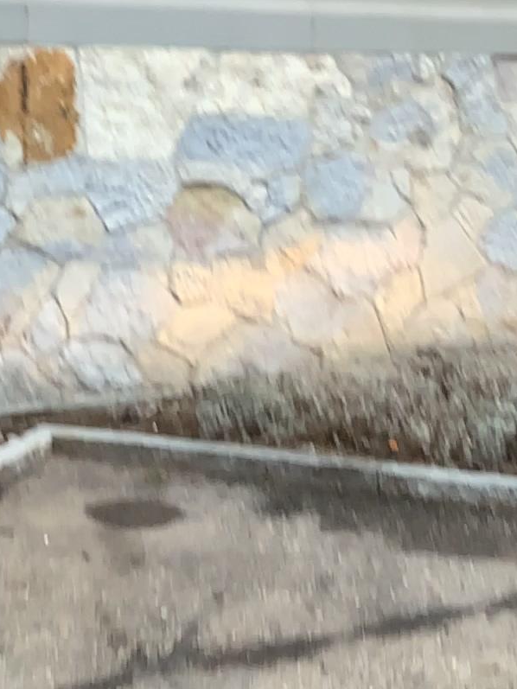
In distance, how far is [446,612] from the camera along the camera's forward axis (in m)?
3.90

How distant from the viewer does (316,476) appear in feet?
16.2

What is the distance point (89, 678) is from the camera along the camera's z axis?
3448mm

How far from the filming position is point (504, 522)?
15.0 ft
